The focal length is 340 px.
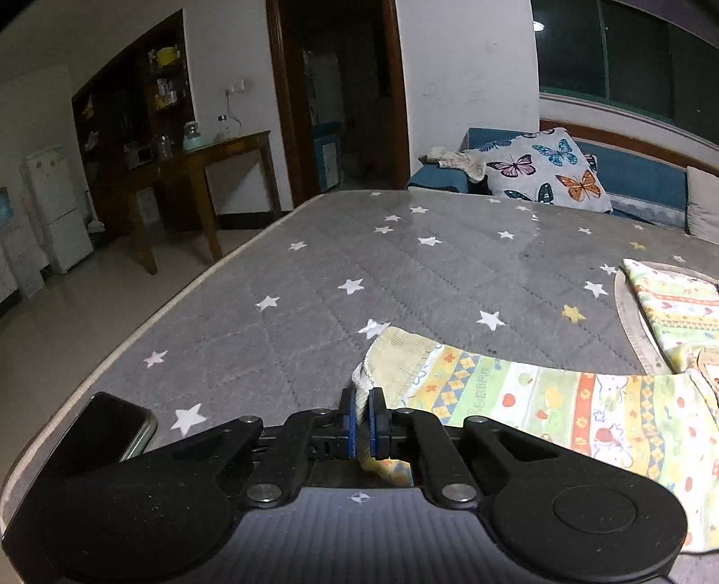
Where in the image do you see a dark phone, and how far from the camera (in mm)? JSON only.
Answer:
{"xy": [107, 431], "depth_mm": 165}

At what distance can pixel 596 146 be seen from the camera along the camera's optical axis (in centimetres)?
129.5

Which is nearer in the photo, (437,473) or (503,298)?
(437,473)

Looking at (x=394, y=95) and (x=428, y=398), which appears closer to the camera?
(x=428, y=398)

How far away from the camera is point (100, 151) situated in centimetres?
260.9

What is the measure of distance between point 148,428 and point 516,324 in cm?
26.9

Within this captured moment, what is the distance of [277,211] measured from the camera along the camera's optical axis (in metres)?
2.348

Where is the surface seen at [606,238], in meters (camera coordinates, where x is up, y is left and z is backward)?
(0.108, -0.337, -0.363)

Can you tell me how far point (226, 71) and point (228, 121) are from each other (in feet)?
1.326

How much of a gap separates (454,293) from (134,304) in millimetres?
2142

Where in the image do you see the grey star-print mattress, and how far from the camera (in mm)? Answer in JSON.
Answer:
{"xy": [315, 270], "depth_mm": 339}

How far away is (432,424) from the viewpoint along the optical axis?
0.321ft

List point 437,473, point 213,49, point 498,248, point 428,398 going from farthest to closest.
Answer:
point 213,49
point 498,248
point 428,398
point 437,473

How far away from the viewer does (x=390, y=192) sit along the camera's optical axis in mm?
568

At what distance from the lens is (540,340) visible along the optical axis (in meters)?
0.220

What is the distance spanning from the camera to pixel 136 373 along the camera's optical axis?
0.229m

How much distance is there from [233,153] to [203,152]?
0.254 metres

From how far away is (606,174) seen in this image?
4.343 ft

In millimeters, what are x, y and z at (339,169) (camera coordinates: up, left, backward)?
(1536, 237, -3250)
